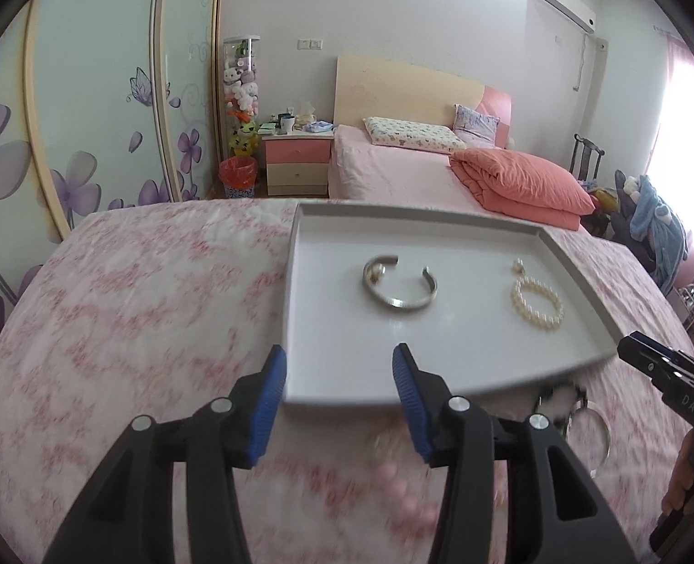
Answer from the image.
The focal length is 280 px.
In camera coordinates, the spot at <519, 236> has a depth of thirteen inches.
Comparing the spot at <496, 392> with the spot at <207, 144>, the nearer to the camera is the spot at <496, 392>.
The real-world distance between the spot at <540, 123> and the spot at <347, 362> is approximately one hundred sixteen inches.
The spot at <496, 392> lies at a distance from the spot at <512, 429> of about four inches.
Of the spot at <235, 477> and the spot at <512, 429>, the more remote from the camera is the spot at <235, 477>.
The distance from the spot at <519, 236> to the spot at <207, 144> is seventy-seven inches.
The range from the camera to the spot at <540, 123> is seventy-four inches.
Along the camera's viewing axis, the spot at <347, 362> is seven inches out.
